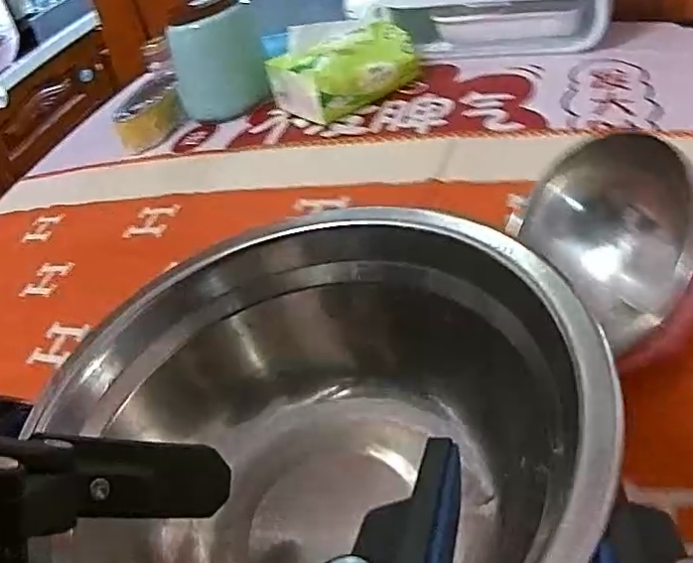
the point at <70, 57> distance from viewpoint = 164 centimetres
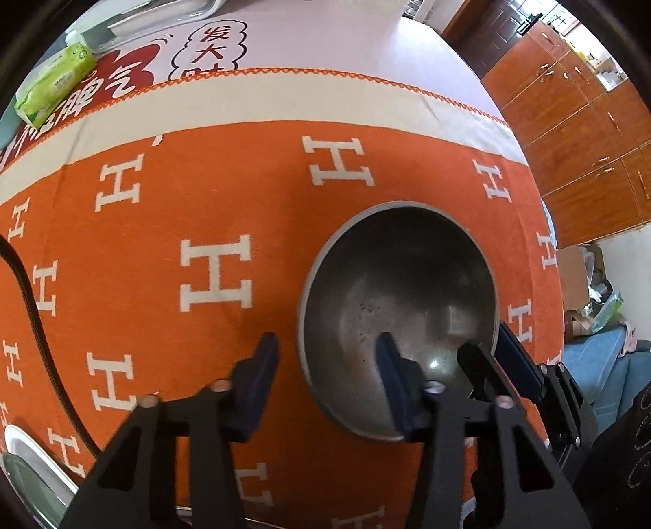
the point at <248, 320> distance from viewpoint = 14 centimetres
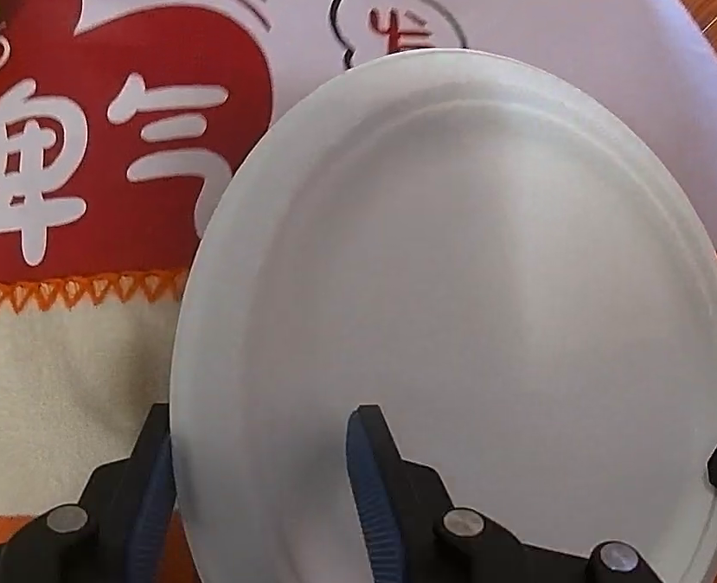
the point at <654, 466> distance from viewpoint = 17 centimetres
